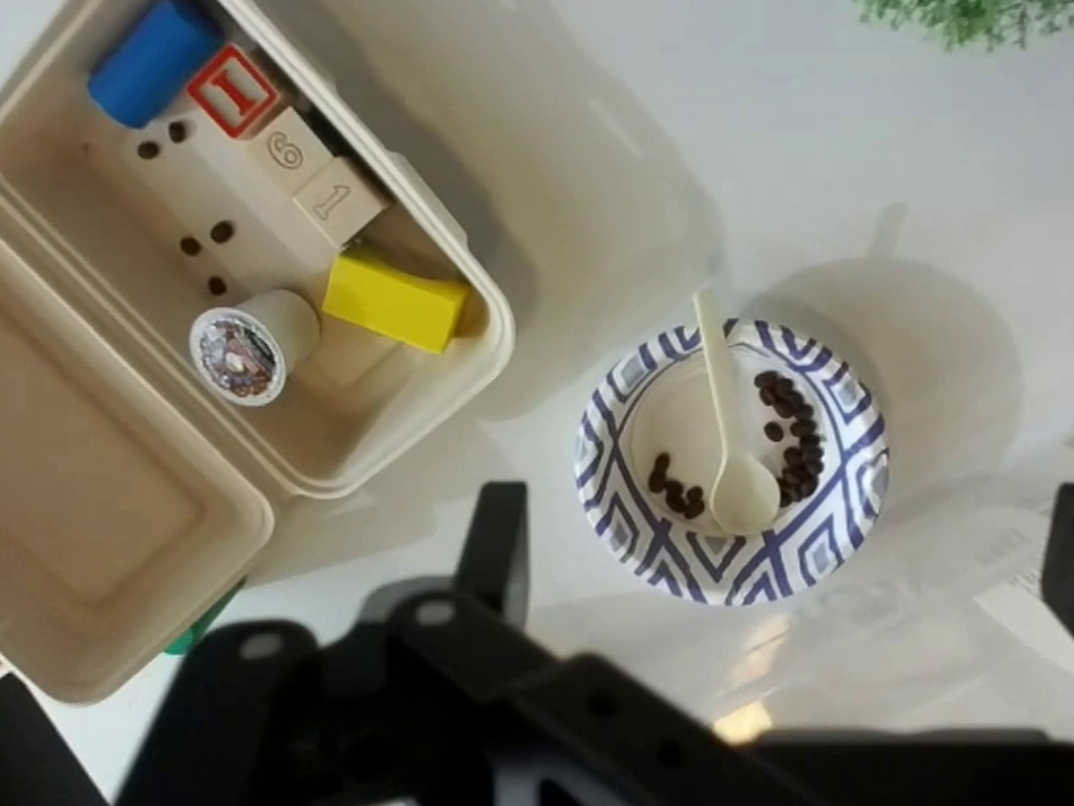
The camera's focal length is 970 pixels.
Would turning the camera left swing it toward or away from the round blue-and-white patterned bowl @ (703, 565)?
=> away from
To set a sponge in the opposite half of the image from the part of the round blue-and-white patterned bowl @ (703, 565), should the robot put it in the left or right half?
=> left
